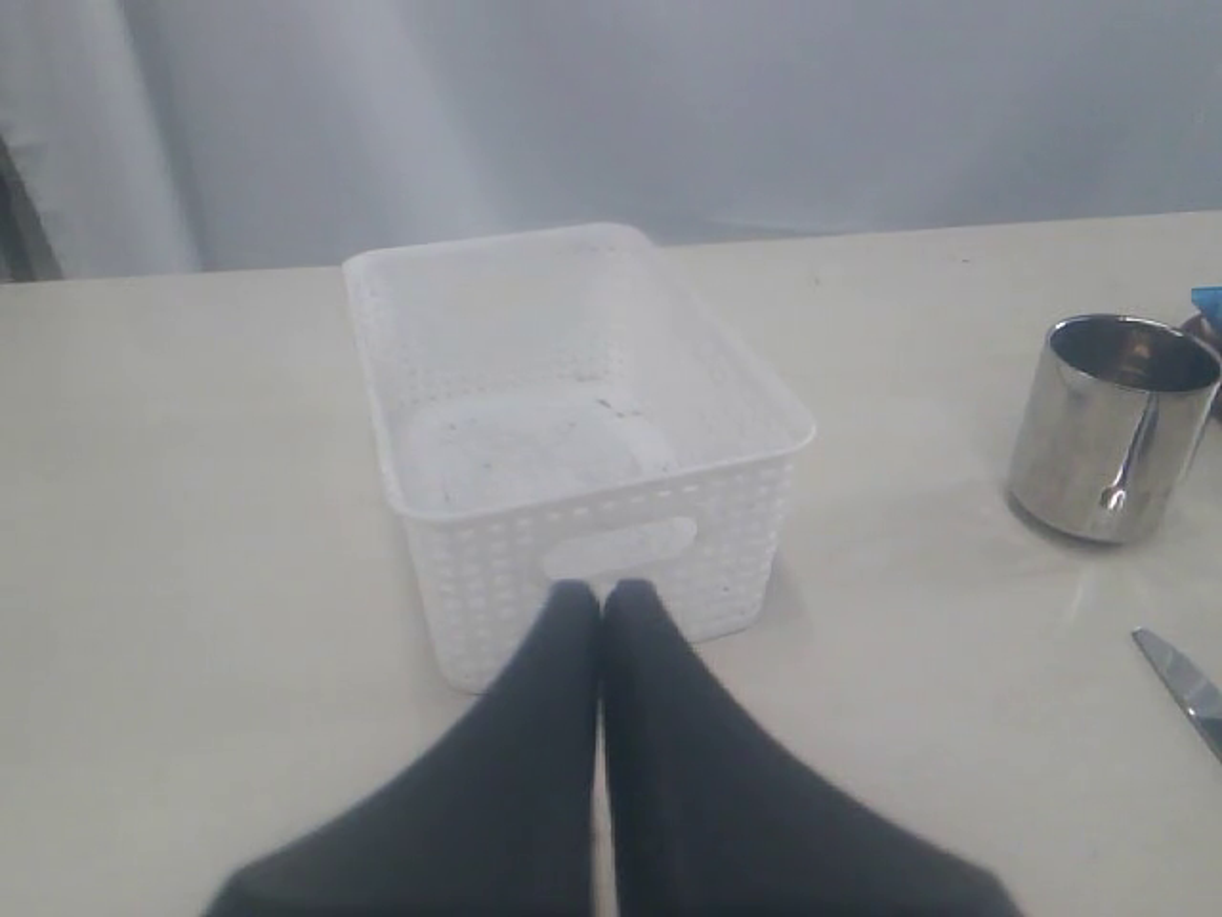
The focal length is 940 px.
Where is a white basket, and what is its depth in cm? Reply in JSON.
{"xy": [575, 423], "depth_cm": 48.8}
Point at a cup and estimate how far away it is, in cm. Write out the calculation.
Position in the image: (1112, 430)
Edges: (1080, 539), (1146, 319)
Apparent span = sqrt((1146 - 1080)^2 + (539 - 319)^2) = 230 px
Physical span ≈ 9.8 cm
Depth = focal length * physical span / apparent span = 940 * 9.8 / 230 = 40.1 cm
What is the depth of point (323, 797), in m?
0.310
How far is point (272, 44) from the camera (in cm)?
73.0
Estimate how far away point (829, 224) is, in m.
0.913
